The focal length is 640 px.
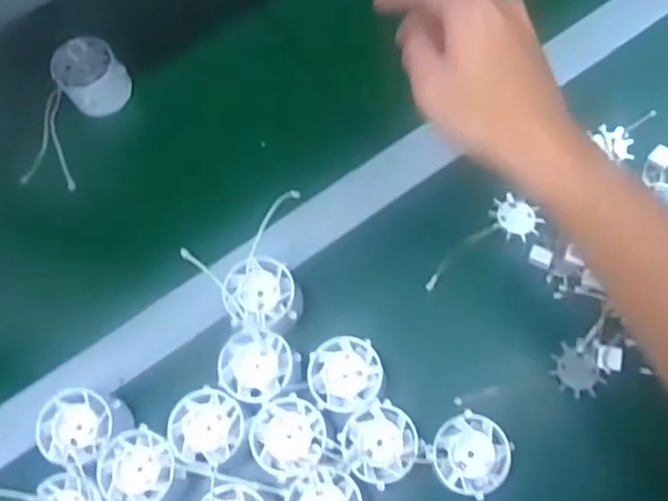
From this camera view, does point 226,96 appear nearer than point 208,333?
No

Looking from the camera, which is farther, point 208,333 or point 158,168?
point 158,168

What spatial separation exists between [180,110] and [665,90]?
1.353 feet

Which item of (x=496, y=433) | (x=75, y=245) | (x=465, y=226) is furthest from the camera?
(x=75, y=245)

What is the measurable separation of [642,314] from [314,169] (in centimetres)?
37.4

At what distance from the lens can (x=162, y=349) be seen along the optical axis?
1.584 ft

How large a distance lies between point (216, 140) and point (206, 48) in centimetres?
7.9

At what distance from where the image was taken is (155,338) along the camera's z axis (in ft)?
1.618

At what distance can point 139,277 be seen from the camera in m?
0.630

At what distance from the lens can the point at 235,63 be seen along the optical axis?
0.603 metres

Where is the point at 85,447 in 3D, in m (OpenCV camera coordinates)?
(-0.162, 0.131, 0.432)

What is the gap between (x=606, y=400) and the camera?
0.420 m

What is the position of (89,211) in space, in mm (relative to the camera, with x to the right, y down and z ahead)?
(-214, -32, 599)

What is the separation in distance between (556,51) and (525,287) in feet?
0.676

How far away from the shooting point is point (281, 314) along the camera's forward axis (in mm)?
447

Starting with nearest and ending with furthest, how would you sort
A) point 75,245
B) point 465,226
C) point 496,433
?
point 496,433 < point 465,226 < point 75,245

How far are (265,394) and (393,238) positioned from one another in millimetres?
148

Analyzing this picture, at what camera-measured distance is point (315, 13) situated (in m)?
0.597

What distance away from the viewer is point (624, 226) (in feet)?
1.074

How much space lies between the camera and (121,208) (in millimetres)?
608

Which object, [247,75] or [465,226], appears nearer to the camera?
[465,226]

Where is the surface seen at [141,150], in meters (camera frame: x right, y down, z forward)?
(-0.169, -0.087, 0.602)

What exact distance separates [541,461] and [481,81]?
0.844ft
